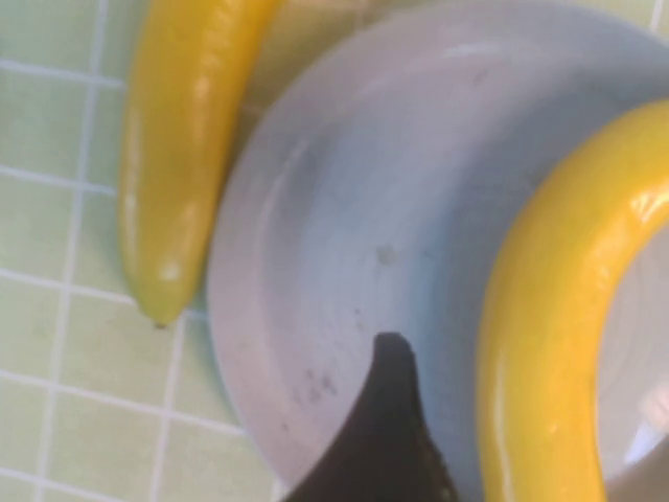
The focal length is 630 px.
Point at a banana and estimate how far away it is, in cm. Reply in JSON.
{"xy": [199, 44], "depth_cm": 19.4}
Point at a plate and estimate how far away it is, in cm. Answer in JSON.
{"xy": [379, 185], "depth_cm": 22.4}
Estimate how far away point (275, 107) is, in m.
0.212
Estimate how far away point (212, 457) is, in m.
0.245
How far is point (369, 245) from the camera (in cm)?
22.7
